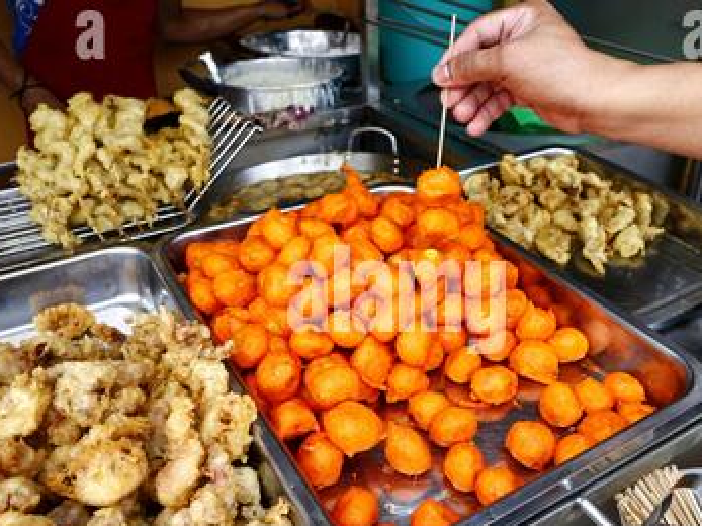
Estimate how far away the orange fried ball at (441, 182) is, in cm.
55.5
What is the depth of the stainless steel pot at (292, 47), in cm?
105.9
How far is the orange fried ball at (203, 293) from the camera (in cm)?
52.5
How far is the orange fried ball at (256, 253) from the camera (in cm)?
53.4
